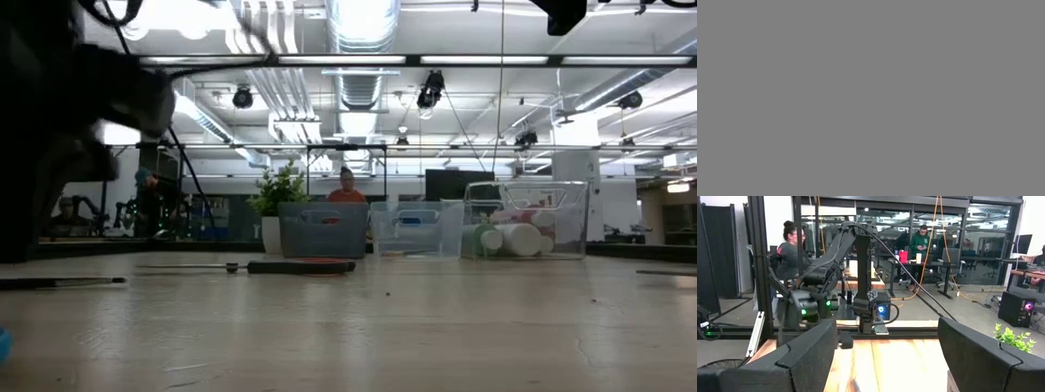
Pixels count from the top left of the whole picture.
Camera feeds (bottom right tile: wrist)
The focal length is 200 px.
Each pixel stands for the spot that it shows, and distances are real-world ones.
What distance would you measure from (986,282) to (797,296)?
5469 millimetres

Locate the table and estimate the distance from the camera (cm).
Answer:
(892, 369), 57.0 cm

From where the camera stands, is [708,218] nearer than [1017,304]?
No

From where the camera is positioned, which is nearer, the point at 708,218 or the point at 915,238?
the point at 708,218

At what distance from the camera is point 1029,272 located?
3066mm

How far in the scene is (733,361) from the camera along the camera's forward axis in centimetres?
58.9

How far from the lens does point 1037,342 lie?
245.2 centimetres

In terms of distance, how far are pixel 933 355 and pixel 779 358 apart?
659 millimetres

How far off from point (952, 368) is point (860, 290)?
1.976 ft

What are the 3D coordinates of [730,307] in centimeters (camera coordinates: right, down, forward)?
(-224.6, 22.7, 312.6)

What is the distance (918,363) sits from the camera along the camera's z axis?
60.4cm

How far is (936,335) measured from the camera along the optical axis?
76.7 centimetres

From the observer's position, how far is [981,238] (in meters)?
4.612

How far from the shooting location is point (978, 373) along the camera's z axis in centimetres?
7.2

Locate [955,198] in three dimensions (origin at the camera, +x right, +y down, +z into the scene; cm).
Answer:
(185.7, -210.2, 427.8)

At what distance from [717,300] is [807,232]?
177.6cm

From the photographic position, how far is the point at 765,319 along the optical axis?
682 mm

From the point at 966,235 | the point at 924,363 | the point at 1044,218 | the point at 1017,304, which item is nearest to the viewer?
the point at 924,363
